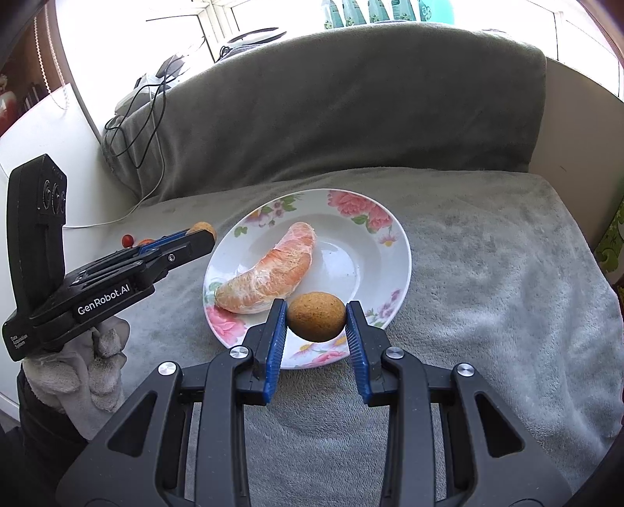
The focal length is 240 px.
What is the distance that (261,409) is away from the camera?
14.5cm

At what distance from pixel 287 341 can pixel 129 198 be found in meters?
0.578

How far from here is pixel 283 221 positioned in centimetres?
25.2

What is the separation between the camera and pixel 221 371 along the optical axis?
6.7 centimetres

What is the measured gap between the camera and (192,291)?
24.4 centimetres

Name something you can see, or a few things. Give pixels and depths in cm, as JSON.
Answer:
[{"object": "grey plush blanket", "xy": [488, 312], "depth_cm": 14.6}]

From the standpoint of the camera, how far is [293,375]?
0.160 metres

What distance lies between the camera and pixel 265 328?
0.094 m

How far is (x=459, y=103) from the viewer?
22.1 cm

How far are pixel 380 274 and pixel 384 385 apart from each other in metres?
0.123

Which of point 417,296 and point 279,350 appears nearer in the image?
point 279,350

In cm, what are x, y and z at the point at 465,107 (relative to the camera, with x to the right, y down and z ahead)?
(19.3, -17.6, 22.1)

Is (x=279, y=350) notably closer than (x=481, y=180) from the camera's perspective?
Yes

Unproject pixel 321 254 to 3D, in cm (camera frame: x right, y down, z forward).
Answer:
(0.7, 0.7, 22.9)

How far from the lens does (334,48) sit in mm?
212

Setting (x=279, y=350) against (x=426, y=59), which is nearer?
(x=279, y=350)

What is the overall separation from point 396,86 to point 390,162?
109 millimetres

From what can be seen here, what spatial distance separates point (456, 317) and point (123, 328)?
0.818 feet
